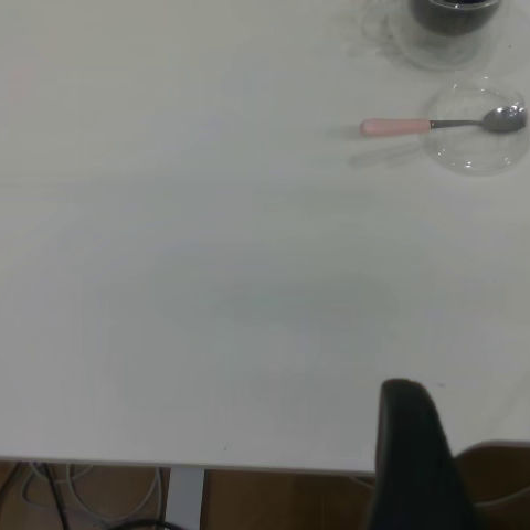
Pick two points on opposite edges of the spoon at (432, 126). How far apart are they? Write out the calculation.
Real size ≈ 13.2 cm
Endpoints: (361, 133), (525, 117)
Apparent size = √((525 - 361)² + (133 - 117)²) = 165 px
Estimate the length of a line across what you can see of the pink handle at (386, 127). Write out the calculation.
Real size ≈ 5.6 cm
Endpoints: (360, 127), (430, 127)
Apparent size = 430 - 360 = 70 px
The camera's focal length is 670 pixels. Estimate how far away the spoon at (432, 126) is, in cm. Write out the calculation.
Distance = focal length × real size / apparent size = 670 × 13.2 / 165 = 53.6 cm
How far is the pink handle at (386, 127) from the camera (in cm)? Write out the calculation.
Distance = focal length × real size / apparent size = 670 × 5.6 / 70 = 53.6 cm
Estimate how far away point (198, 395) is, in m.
0.469
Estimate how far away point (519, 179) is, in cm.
53.2
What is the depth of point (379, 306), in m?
0.492
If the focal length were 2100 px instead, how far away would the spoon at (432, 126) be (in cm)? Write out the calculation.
Distance = focal length × real size / apparent size = 2100 × 13.2 / 165 = 168.0 cm
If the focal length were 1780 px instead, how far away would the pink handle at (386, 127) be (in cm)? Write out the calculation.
Distance = focal length × real size / apparent size = 1780 × 5.6 / 70 = 142.4 cm
